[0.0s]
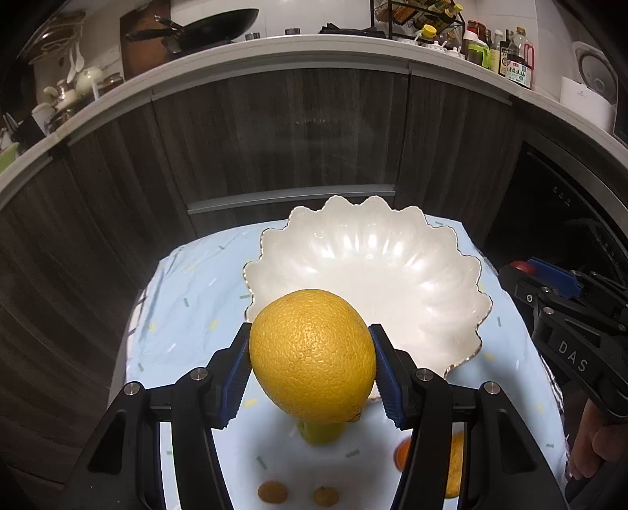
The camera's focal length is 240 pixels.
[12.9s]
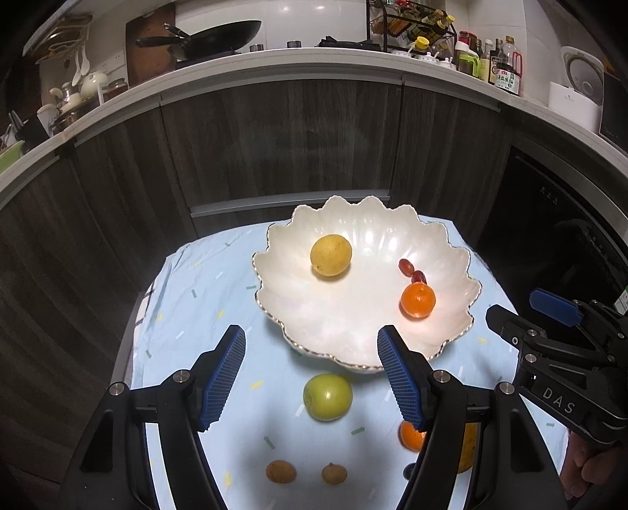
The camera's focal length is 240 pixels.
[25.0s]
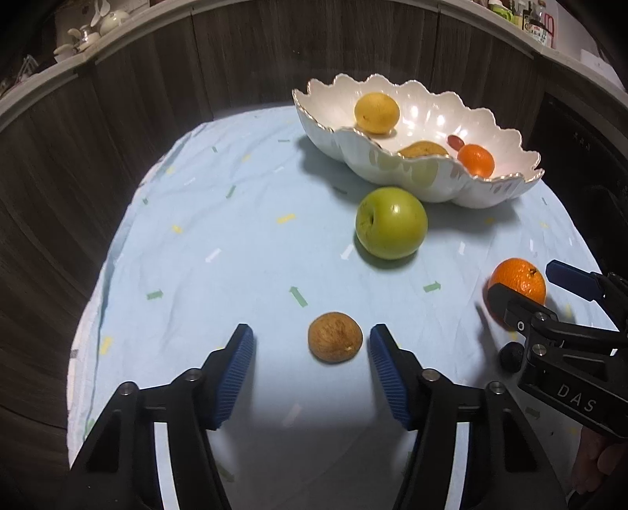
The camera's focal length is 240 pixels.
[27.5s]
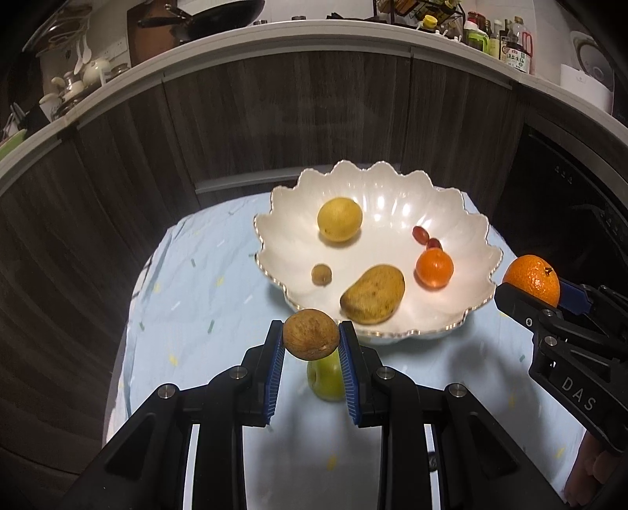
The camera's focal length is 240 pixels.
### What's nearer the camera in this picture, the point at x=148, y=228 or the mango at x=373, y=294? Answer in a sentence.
That's the mango at x=373, y=294.

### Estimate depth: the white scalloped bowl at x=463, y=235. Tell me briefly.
Around 10.7 inches.

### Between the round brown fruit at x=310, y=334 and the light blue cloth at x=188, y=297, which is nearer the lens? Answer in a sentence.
The round brown fruit is nearer.

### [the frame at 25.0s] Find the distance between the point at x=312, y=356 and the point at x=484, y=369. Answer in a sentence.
That's roughly 4.3 inches.

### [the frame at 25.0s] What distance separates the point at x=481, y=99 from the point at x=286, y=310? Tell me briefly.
About 30.5 inches, straight-line.

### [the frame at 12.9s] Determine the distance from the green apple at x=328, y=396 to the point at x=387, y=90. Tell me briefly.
About 24.1 inches apart.

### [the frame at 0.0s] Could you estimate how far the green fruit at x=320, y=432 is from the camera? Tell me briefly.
Roughly 6.7 inches.

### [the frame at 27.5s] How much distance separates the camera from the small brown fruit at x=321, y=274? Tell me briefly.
Around 10.2 inches.

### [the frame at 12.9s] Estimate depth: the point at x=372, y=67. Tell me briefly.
15.6 inches.

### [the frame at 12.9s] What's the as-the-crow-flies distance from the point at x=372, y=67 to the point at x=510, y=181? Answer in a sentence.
My estimate is 21.2 inches.

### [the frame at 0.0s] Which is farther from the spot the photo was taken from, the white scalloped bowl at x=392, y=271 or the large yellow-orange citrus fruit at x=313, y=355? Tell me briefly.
The white scalloped bowl.

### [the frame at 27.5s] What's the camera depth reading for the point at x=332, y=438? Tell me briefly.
Looks like 6.6 inches.

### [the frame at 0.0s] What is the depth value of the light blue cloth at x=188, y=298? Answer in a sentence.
It's about 12.3 inches away.

